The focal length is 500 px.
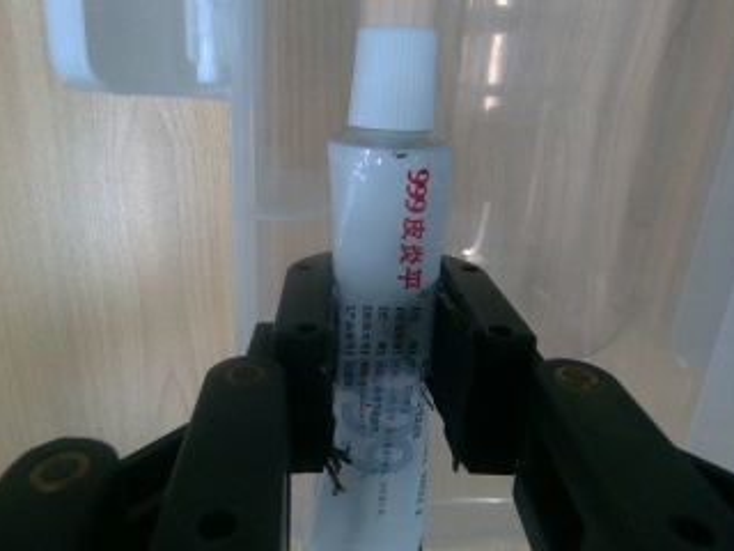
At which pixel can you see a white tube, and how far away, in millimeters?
[386,207], 81 millimeters

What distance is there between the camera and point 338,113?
8.14 inches

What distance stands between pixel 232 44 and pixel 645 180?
0.191 meters

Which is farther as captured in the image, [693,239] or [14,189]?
[693,239]

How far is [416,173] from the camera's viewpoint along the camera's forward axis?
3.13 inches

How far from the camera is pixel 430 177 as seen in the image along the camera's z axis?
8.1cm

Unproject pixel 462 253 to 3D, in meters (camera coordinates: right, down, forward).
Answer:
(0.044, -0.010, 0.235)

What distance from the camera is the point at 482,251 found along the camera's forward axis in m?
0.236

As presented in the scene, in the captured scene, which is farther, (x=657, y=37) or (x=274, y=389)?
(x=657, y=37)

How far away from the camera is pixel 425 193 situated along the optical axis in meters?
0.081

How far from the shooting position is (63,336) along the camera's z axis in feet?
0.721

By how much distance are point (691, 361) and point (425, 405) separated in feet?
0.792

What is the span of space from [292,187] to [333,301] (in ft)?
0.437

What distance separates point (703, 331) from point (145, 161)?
11.20 inches

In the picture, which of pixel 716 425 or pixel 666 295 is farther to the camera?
pixel 716 425

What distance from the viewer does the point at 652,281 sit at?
255mm

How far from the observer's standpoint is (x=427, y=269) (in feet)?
0.286

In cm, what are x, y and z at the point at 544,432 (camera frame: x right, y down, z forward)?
(2.4, 2.1, 6.8)
